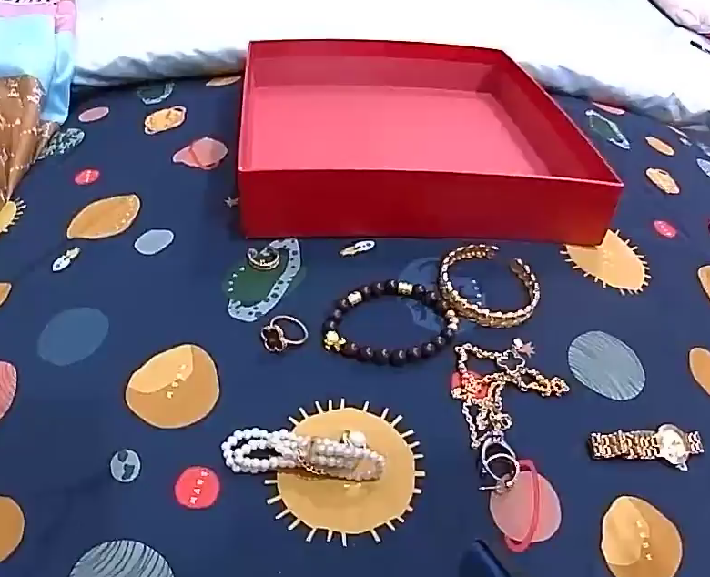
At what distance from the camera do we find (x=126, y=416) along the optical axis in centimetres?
24.2

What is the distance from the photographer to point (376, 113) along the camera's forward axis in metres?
0.47

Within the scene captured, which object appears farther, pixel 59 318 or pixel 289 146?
pixel 289 146

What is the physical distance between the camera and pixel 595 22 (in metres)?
0.75

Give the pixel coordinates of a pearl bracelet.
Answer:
(302, 454)

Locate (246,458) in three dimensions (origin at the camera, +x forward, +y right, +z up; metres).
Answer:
(0.233, -0.047, -0.074)

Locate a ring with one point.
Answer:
(286, 331)

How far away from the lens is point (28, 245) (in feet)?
1.09

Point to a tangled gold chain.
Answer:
[502, 398]

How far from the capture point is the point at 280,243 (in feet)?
1.11

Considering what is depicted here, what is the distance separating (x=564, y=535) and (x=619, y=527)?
0.03 m

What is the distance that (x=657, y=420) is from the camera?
26.9 cm

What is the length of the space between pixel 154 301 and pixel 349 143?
21.0cm

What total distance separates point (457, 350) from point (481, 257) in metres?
0.08

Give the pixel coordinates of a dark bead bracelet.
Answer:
[393, 320]

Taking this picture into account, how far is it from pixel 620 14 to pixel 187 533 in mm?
1051

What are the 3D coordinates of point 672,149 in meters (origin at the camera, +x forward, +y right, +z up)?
(0.523, 0.347, 0.159)

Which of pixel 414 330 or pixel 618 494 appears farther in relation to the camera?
pixel 414 330

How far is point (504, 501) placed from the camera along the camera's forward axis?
230 millimetres

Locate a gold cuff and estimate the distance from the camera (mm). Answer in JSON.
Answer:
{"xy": [489, 288], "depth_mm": 324}

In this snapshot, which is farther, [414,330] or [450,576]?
[414,330]

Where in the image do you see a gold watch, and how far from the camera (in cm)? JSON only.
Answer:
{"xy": [648, 445], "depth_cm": 25.6}

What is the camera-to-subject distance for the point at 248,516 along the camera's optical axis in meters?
0.21
